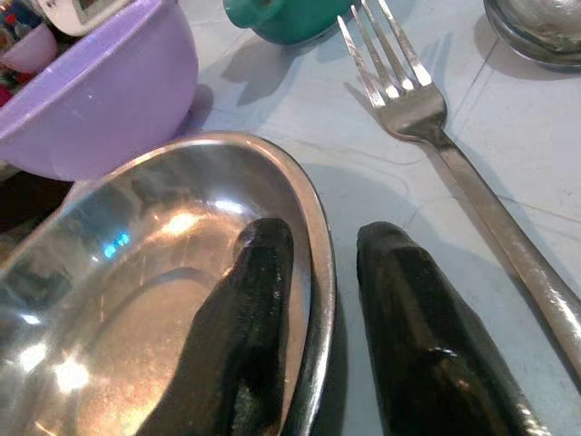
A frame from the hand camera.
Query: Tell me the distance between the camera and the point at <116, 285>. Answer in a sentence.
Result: The point at <116, 285> is at a depth of 17.3 centimetres.
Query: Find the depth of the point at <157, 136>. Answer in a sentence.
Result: The estimated depth of the point at <157, 136> from the camera is 20.5 centimetres.
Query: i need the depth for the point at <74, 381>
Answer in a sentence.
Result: The camera depth at the point at <74, 381> is 15.1 centimetres.
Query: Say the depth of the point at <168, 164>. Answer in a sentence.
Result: From where the picture was taken, the point at <168, 164> is about 16.6 centimetres away.
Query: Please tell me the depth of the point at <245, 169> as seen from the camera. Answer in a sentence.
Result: Seen from the camera, the point at <245, 169> lies at a depth of 14.7 centimetres.
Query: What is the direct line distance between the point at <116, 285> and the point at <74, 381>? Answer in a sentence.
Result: Between the point at <116, 285> and the point at <74, 381>, the distance is 4.2 centimetres.
